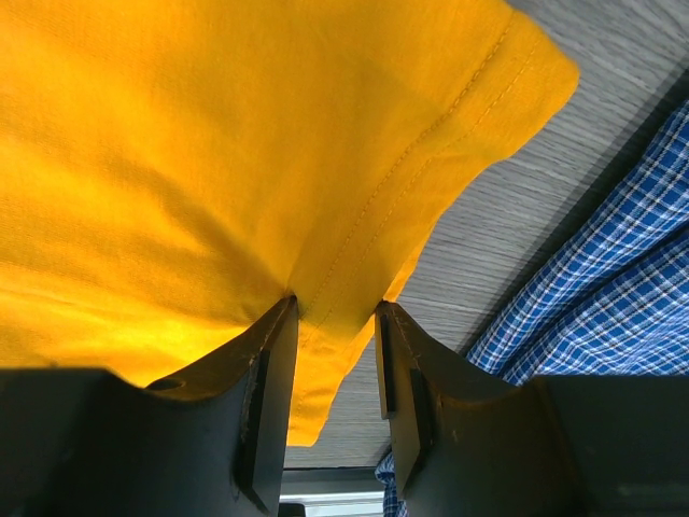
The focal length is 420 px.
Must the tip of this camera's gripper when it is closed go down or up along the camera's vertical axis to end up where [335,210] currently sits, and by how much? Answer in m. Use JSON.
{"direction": "up", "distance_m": 0.033}

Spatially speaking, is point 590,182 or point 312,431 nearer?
point 590,182

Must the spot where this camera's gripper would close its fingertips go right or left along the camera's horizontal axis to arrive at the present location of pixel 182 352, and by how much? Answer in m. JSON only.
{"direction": "left", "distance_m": 0.060}

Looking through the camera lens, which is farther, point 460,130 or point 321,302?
point 321,302

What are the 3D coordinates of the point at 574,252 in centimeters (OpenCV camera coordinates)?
(8.4, -0.2, 15.5)

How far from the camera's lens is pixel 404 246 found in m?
0.143

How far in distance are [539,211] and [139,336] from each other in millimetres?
155

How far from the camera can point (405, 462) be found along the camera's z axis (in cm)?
8.8

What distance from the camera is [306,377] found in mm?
182

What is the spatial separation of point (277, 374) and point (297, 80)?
0.241 feet

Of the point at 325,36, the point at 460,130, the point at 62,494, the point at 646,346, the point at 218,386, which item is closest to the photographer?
the point at 62,494

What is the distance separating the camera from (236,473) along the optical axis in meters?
0.068

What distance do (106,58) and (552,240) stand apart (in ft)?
0.539

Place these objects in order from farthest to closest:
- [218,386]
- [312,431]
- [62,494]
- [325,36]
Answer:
[312,431] → [325,36] → [218,386] → [62,494]

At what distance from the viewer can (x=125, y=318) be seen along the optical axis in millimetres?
141

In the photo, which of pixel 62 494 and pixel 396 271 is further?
pixel 396 271

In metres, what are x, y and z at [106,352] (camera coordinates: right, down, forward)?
(-0.087, 0.034, 0.151)

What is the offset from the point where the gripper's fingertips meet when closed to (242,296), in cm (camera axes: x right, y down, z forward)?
(-3.3, -0.5, -0.4)

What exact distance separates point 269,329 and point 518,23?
0.103m

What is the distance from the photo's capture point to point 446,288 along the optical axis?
0.586ft

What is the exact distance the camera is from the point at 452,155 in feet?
0.420

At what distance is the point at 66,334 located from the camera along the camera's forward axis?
0.461 ft

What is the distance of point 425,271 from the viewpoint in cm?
17.0

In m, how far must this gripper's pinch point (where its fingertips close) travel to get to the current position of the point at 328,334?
0.018

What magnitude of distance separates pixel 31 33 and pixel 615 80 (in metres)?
0.156

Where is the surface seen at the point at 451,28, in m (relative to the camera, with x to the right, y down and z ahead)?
(0.027, -0.059, 0.107)

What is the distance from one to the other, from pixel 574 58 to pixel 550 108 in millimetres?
15
